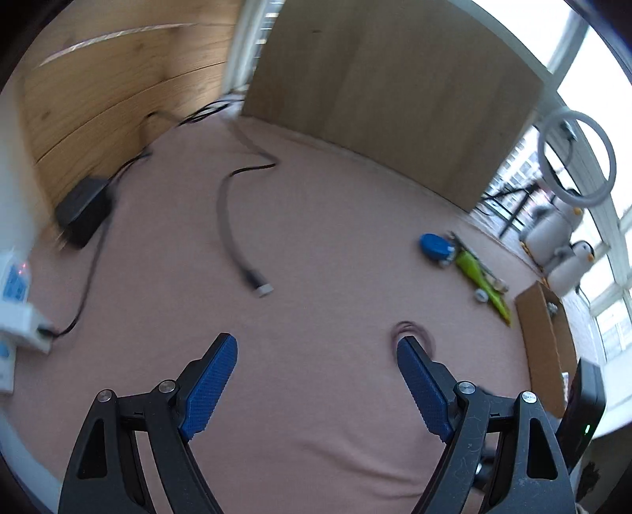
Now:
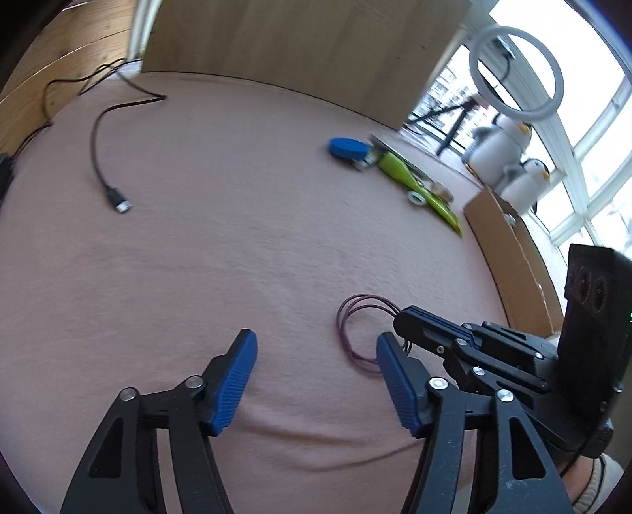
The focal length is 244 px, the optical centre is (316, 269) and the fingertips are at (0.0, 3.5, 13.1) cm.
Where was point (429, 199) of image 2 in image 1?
[490, 295]
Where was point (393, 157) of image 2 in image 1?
[468, 257]
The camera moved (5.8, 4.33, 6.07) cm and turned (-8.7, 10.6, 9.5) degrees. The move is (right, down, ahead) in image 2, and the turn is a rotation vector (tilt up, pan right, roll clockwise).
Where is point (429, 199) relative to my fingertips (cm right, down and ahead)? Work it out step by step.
Same point in image 1: (490, 295)
Lens distortion: too large to triangulate
Depth by eye ≈ 28.9 cm
Right of the camera ≈ 14.9 cm
Down from the camera ≈ -9.3 cm
Offset = (right, down, depth) - fingertips = (14.9, -9.3, 28.9) - (0.0, 3.5, 13.1) = (14.9, -12.8, 15.8) cm
Between the fingers? no
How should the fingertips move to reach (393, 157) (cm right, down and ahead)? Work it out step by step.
Same point in image 1: (468, 257)
Lens distortion: too large to triangulate
Depth by eye ≈ 27.8 cm
Right of the camera ≈ 9.8 cm
Down from the camera ≈ -14.3 cm
Offset = (right, down, depth) - fingertips = (9.8, -14.3, 27.8) - (0.0, 3.5, 13.1) = (9.8, -17.8, 14.7) cm
Between the fingers? no
